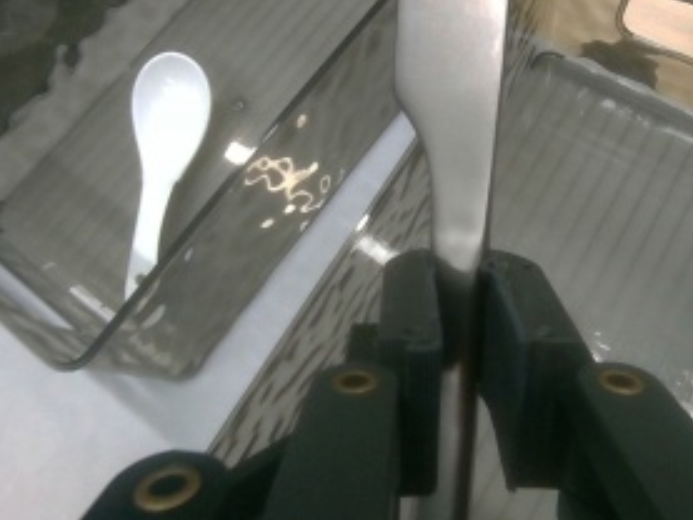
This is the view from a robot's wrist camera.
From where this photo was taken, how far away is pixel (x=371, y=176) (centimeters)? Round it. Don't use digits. twenty-seven centimetres
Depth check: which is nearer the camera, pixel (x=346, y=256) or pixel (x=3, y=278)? pixel (x=346, y=256)
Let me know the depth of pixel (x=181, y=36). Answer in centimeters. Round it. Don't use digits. thirty-two centimetres
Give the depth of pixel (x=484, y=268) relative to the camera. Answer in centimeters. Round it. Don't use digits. nine centimetres
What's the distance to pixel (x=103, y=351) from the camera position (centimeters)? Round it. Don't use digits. nineteen centimetres
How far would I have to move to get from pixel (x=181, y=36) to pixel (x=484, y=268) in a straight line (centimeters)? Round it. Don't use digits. twenty-nine centimetres
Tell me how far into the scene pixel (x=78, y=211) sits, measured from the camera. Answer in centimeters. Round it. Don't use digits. thirty centimetres
